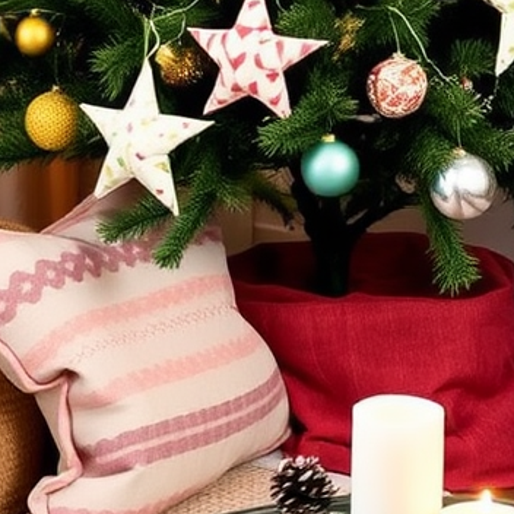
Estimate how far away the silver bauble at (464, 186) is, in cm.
294.5
